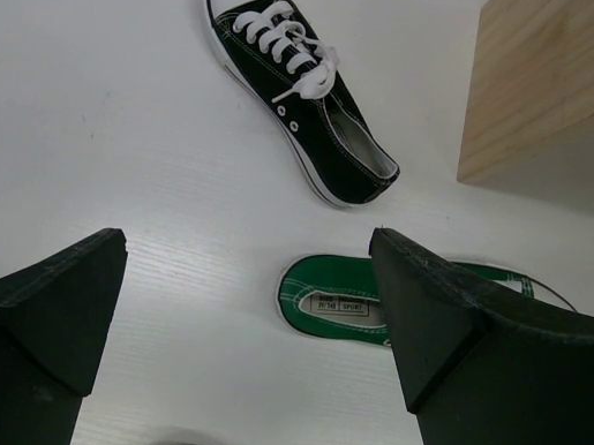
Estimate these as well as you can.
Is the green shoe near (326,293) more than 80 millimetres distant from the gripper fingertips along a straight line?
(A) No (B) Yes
B
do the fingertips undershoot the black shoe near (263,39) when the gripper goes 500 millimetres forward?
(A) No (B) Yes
A
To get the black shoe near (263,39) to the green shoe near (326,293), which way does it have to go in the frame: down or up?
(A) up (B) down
B
